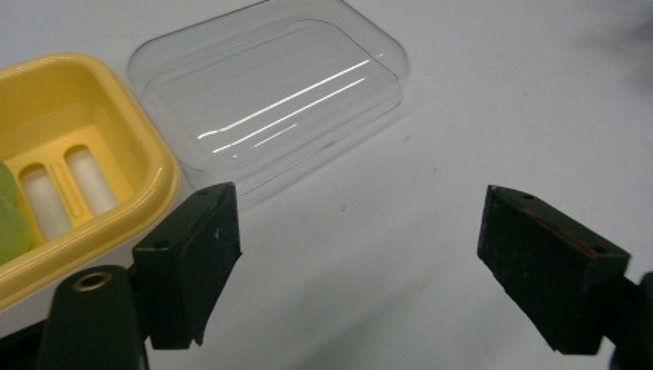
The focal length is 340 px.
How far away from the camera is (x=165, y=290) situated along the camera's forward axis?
68 millimetres

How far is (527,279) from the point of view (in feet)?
0.263

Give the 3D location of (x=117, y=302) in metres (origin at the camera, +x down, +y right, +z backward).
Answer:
(0.020, -0.036, -0.057)

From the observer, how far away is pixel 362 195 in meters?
0.253

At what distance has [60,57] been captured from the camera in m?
0.233

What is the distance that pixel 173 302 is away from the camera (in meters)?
0.068

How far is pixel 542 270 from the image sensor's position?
2.98 inches

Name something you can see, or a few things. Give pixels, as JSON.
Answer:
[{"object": "lid", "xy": [268, 96]}, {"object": "dish", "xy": [73, 168]}]

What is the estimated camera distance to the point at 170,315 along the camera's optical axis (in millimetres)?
69

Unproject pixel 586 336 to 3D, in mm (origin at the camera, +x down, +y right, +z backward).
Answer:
(32, 54, -70)

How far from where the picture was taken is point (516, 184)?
26.7 cm
